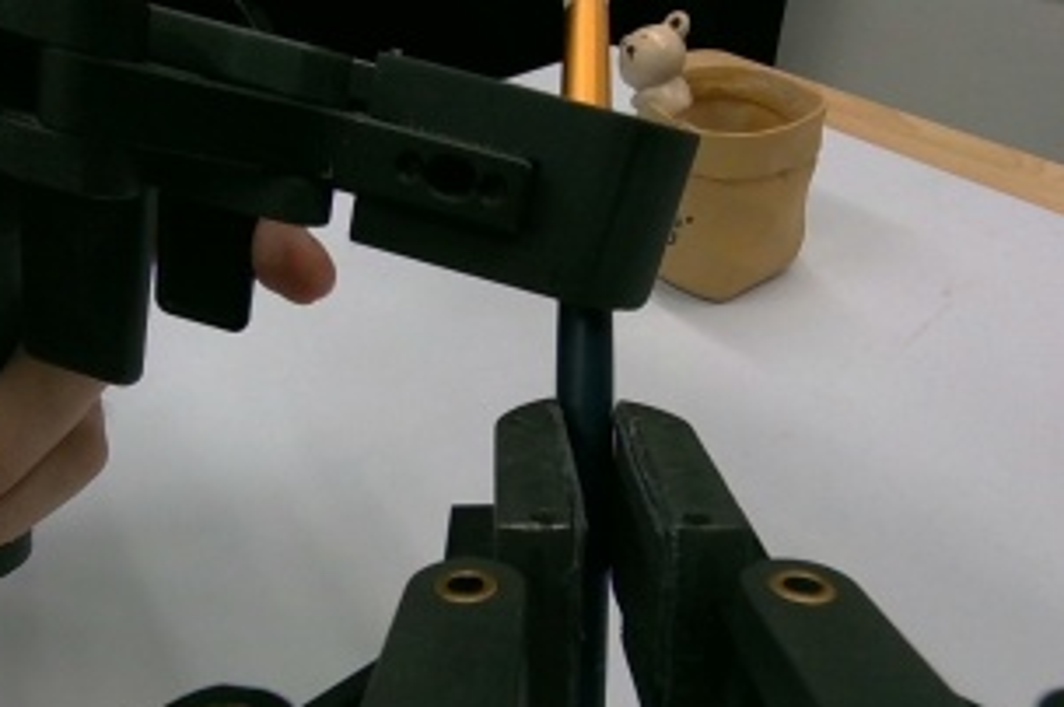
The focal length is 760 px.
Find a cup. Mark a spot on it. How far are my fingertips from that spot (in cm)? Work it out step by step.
Where the fingertips would meet: pixel (580, 463), depth ~ 11.2 cm
Cup: pixel (740, 166), depth ~ 29.1 cm
Forward = object depth - fingertip depth = 29.1 - 11.2 = 17.9 cm
Right of the fingertips ~ 7.6 cm
Down from the fingertips ~ -10.4 cm
Total distance = sqrt(forward**2 + right**2 + down**2) = sqrt(17.9**2 + 7.6**2 + (-10.4)**2) = 22.1 cm
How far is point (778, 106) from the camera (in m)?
0.326
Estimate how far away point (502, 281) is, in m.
0.097
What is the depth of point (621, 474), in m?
0.088
